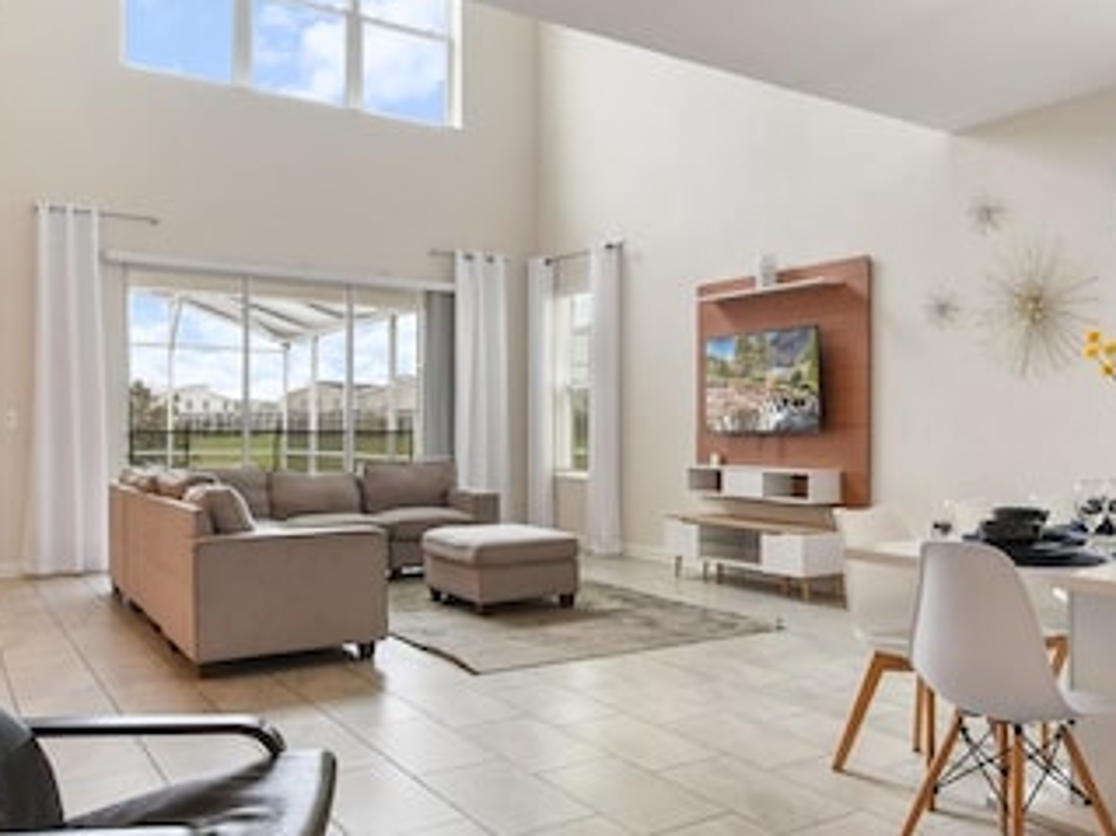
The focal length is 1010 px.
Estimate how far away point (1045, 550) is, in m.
2.650
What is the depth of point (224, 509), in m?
4.617
